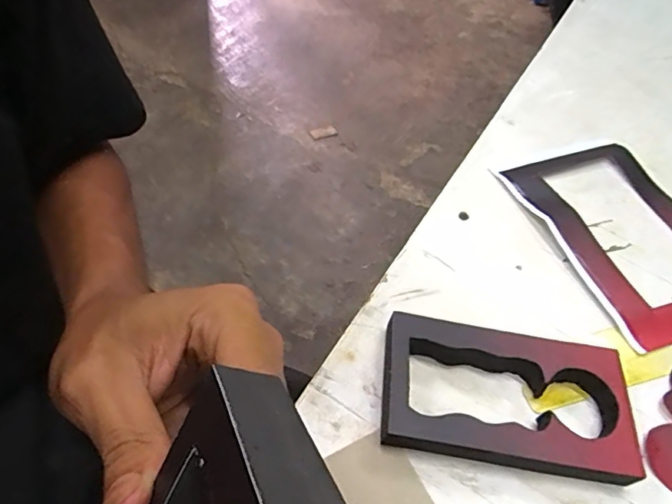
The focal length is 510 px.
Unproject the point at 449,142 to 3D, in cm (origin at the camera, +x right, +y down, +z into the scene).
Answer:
(34.9, -34.4, 158.6)

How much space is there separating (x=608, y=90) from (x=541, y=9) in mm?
1802

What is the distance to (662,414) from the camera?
337 millimetres

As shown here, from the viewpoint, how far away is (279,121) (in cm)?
165.5

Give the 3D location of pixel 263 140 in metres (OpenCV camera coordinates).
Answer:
(-0.233, -0.355, 1.598)

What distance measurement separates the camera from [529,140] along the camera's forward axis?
1.668ft

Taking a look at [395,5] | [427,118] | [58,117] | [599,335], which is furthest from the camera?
[395,5]

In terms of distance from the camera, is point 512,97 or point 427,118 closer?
point 512,97

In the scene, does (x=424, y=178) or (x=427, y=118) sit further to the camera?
(x=427, y=118)

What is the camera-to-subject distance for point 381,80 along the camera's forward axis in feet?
6.106

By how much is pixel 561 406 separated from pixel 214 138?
4.762 ft

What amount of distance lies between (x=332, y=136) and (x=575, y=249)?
1.250 m

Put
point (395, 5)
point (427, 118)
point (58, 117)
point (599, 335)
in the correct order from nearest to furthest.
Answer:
point (58, 117) → point (599, 335) → point (427, 118) → point (395, 5)

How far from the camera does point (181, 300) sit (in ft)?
0.635

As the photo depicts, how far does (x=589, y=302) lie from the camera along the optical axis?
393 millimetres

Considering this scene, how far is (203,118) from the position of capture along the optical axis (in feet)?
5.477

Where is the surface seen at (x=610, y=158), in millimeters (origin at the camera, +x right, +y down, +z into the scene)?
(260, -90, 491)

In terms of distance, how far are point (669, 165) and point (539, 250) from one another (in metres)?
0.186

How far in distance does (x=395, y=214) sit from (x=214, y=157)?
581 mm

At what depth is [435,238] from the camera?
0.422 m

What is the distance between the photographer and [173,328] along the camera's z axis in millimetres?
189

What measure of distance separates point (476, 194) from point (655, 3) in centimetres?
49.0

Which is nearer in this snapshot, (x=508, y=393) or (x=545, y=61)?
(x=508, y=393)
